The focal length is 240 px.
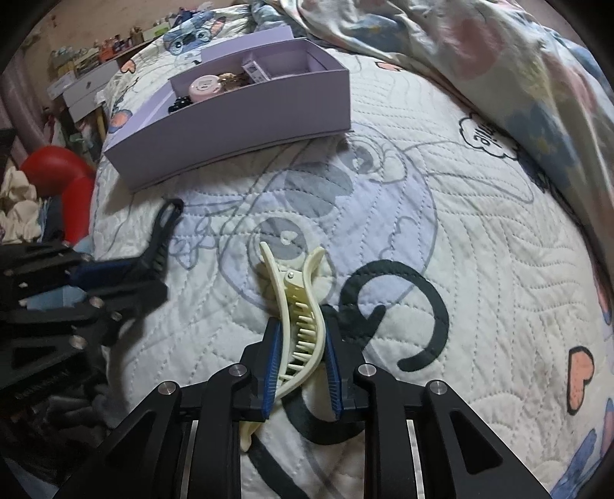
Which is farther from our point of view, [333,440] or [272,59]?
[272,59]

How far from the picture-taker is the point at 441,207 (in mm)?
155

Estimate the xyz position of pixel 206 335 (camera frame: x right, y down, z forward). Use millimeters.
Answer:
(-54, 41, 120)

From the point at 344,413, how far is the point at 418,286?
9.1cm

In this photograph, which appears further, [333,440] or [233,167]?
[233,167]

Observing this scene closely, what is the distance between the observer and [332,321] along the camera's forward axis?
0.365 feet

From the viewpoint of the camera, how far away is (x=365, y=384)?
0.07 meters

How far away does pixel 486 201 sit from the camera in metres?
0.15

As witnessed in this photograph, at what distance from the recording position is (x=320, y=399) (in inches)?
3.94

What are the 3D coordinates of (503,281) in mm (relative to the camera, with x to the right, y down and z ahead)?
(143, 14, 123)

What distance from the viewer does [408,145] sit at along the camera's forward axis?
0.606 feet

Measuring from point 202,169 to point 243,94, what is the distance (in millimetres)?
78

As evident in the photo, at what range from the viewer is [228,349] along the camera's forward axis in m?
0.12

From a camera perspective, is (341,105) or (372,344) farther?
(341,105)

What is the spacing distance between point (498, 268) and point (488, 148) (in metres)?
0.16

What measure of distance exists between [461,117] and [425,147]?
13.0cm

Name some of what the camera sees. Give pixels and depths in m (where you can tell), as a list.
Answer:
- cluttered shelf (96, 61)
- black clip (164, 227): 0.143 m
- yellow clip (291, 284): 0.115 m

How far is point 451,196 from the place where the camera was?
158mm
